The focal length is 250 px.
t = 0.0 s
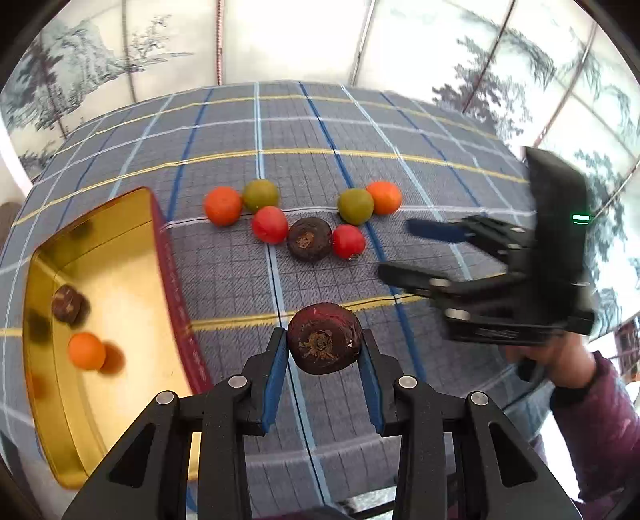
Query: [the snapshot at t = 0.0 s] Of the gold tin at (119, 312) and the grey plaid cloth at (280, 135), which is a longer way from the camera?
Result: the grey plaid cloth
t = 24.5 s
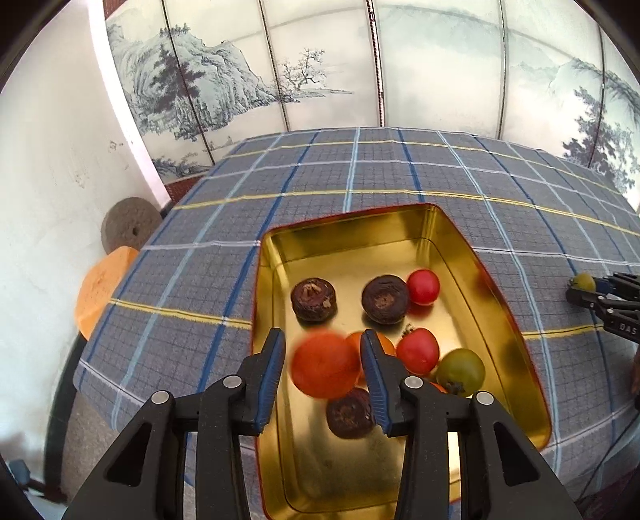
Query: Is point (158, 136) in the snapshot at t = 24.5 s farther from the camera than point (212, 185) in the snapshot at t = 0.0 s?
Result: yes
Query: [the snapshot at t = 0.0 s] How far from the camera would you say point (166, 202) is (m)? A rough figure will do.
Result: around 0.23 meters
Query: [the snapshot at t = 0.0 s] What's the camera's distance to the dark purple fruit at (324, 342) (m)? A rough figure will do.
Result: around 0.11 meters
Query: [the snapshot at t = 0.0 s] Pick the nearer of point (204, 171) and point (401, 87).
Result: point (204, 171)
